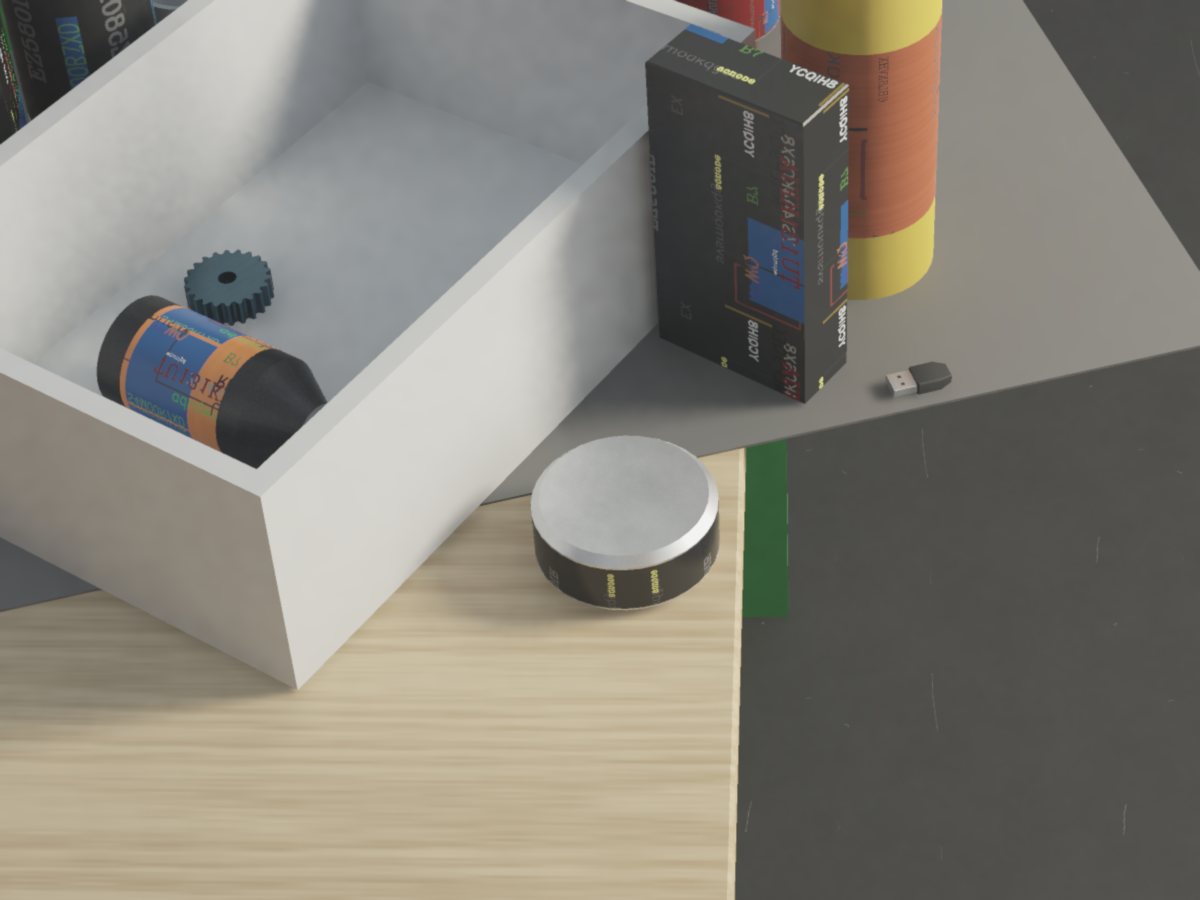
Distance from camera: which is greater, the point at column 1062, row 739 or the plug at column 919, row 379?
point at column 1062, row 739

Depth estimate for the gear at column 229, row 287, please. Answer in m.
1.42

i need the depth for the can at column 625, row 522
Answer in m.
1.26

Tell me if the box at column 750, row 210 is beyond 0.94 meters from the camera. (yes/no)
yes

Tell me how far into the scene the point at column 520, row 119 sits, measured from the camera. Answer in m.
1.51

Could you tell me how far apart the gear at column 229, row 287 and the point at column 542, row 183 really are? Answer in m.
0.18

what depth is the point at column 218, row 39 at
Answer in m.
1.44

